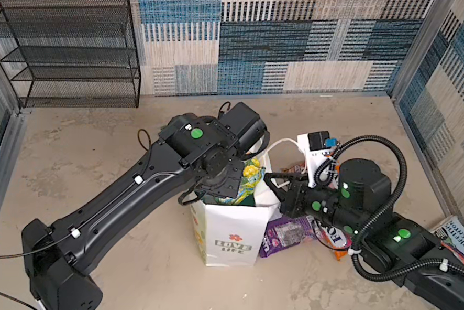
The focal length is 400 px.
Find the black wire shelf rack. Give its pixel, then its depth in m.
(68, 47), 1.135 m
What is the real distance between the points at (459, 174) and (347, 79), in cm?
41.5
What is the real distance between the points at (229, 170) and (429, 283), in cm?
32.2
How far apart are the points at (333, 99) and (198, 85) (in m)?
0.42
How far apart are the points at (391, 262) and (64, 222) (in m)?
0.44
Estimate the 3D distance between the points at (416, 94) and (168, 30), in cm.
76.3
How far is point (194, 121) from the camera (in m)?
0.53
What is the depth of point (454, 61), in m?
1.01
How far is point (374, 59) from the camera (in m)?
1.20
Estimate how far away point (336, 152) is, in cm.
65.2
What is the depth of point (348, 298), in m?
0.85
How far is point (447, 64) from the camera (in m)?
1.04
